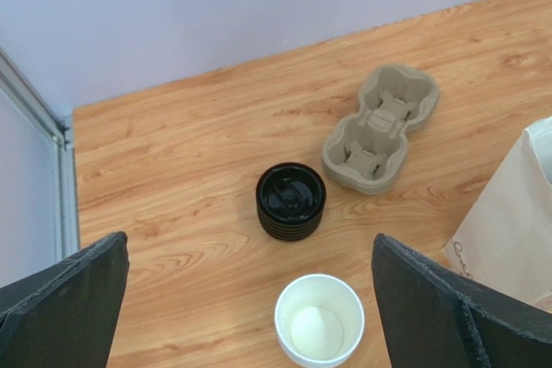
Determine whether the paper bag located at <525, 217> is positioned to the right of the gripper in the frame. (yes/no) Yes.
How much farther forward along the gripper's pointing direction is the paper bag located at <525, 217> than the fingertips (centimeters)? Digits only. 15.0
